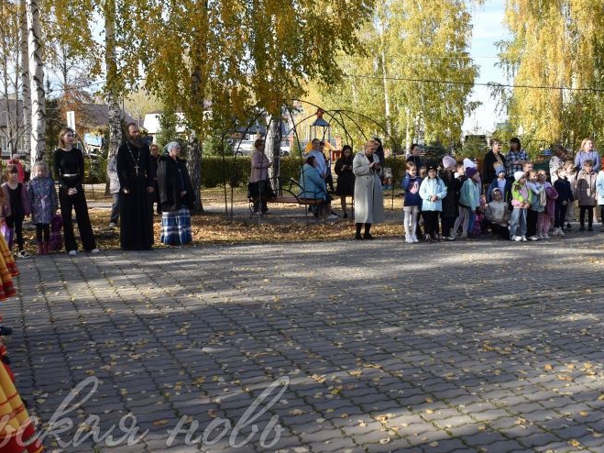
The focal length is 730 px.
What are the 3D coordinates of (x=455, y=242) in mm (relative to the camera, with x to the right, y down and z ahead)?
(3109, 327, 14848)

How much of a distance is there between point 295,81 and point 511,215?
6.18 metres

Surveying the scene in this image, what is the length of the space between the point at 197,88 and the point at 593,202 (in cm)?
948

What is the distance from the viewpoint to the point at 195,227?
16885 mm

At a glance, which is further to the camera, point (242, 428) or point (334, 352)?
point (334, 352)

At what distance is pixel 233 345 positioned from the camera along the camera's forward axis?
262 inches

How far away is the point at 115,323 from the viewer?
7.50m

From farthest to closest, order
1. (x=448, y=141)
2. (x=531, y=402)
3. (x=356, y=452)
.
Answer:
1. (x=448, y=141)
2. (x=531, y=402)
3. (x=356, y=452)

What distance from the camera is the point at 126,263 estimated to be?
11.7 m

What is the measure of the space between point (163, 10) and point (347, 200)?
38.1ft

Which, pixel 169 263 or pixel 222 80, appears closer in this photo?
pixel 169 263

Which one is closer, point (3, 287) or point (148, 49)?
point (3, 287)

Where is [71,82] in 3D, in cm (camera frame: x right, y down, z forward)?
(-1343, -839, 4239)

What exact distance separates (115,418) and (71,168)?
8092 millimetres

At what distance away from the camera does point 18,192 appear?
12.4 m

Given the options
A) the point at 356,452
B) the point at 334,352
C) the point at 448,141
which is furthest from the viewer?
the point at 448,141

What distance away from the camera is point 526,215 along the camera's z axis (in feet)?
51.0

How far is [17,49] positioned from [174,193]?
20.1 metres

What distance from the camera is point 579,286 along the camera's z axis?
383 inches

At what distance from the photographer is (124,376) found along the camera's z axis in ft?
18.8

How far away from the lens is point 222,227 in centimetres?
1689

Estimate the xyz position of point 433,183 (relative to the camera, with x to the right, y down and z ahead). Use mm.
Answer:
(2574, -836, 14365)

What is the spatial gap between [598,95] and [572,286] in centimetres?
2643
